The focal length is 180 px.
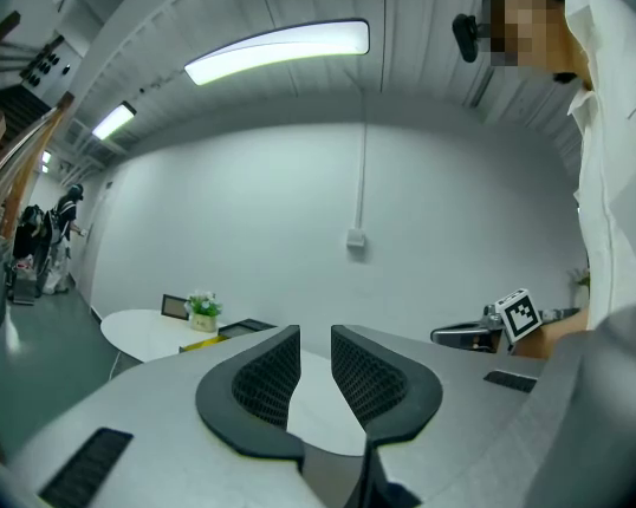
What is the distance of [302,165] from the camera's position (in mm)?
1039

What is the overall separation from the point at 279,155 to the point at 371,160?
609mm

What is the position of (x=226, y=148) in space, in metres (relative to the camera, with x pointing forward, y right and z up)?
(1.204, -0.746, 0.855)

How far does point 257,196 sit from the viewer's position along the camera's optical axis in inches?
41.61

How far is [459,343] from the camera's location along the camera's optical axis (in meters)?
0.255

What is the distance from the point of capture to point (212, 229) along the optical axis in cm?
107.7

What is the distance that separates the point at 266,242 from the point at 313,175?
492 millimetres

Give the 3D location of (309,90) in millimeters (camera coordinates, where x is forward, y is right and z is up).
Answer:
(1138, -62, 1358)

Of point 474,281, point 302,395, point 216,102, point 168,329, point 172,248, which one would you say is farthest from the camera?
point 216,102

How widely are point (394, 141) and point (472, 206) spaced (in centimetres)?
61.4

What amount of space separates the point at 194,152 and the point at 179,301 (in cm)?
135.0

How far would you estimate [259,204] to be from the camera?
1042 millimetres

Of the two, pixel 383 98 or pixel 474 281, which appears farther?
pixel 383 98

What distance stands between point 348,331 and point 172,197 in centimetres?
177.4

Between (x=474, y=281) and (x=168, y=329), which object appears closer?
(x=168, y=329)

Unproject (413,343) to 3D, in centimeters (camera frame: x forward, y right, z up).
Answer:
(8.2, 4.9, -4.6)

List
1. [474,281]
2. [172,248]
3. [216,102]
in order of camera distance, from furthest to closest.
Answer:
[216,102] → [172,248] → [474,281]

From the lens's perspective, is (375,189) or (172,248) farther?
(172,248)

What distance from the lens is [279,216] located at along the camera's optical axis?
3.287ft

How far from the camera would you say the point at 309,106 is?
1.135 m

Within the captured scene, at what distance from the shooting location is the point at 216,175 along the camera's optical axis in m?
1.161

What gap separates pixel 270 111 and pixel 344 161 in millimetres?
870

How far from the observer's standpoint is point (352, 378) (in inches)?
3.59
